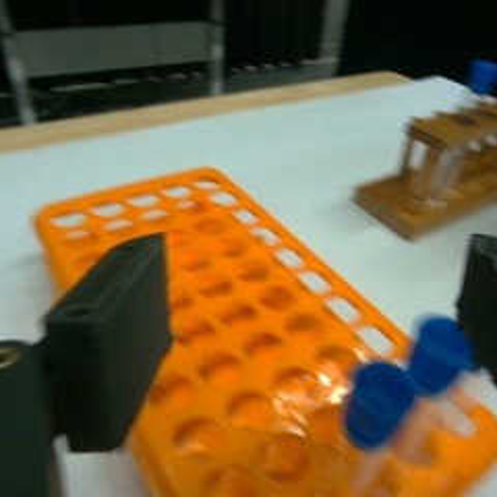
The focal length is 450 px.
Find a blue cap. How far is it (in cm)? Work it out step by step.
Position in the image: (382, 396)
Opposite edges: (355, 446), (395, 366)
Size in the image = √((395 − 355)² + (446 − 366)²) = 89 px
Real size ≈ 2.2 cm
Distance from the camera = focal length × real size / size in the image = 450 × 2.2 / 89 = 11.1 cm
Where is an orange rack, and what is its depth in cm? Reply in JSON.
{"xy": [235, 435], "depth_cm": 16.4}
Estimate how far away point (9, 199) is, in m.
0.346
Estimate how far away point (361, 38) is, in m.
1.537
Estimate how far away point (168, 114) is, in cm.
54.6
